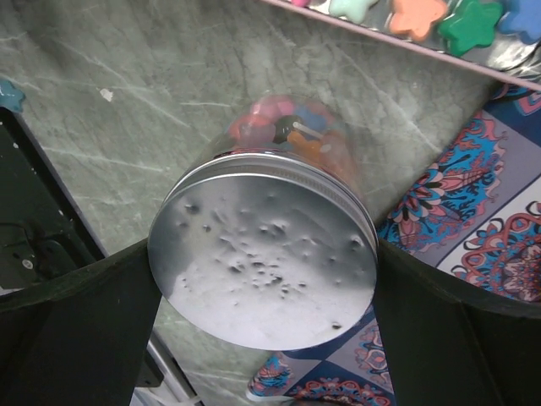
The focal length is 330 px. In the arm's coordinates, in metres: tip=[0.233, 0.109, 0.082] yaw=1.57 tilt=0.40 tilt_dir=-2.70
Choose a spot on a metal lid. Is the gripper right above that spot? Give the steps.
Metal lid: pixel (262, 243)
Going straight down, the gripper lands at: (265, 242)
Gap right in the picture ≈ 0.007 m
Gap up in the picture ≈ 0.023 m
Picture right, in the arm's axes = (cos(yaw), sin(yaw)) = (cos(1.57), sin(1.57)) = (0.001, 1.000)
Picture up, in the arm's axes = (-sin(yaw), cos(yaw)) = (-1.000, 0.001)
Move = gap right × picture right + gap up × picture up = 0.007 × (0.001, 1.000) + 0.023 × (-1.000, 0.001) = (-0.023, 0.007) m
Target = tip + move = (0.233, 0.109) + (-0.023, 0.007) = (0.210, 0.116) m
Distance to move = √((-0.023)² + 0.007²) = 0.024 m
Lined up (within 0.02 m)? 0.024 ≥ 0.02, so no
